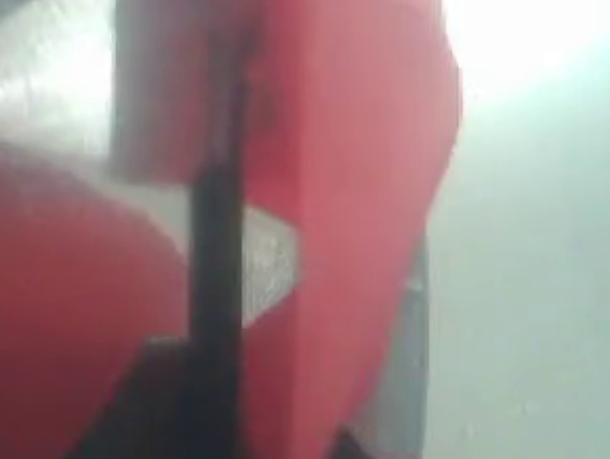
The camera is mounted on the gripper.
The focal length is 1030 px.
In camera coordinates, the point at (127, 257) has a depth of 174 millimeters.
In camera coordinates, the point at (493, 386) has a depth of 312 millimeters.
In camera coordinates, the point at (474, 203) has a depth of 324 millimeters.
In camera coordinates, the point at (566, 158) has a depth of 399 millimeters.
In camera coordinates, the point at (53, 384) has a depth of 159 millimeters.
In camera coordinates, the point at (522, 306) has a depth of 340 millimeters.
